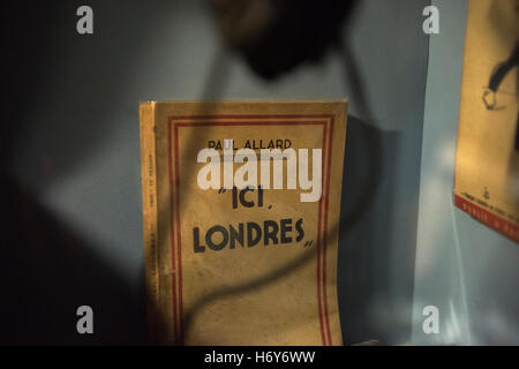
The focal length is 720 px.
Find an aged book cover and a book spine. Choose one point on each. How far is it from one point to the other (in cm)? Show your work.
Aged book cover: pixel (243, 221), depth ≈ 45.9 cm
Book spine: pixel (149, 215), depth ≈ 44.8 cm
Difference across the image ≈ 5.9 cm
Depth difference = 45.9 − 44.8 = 1.1 cm
Straight-line distance = √(difference across the image² + depth difference²) = √(5.9² + 1.1²) = 6.0 cm
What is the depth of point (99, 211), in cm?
46.1
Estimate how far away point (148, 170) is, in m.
0.442
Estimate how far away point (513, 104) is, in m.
0.416
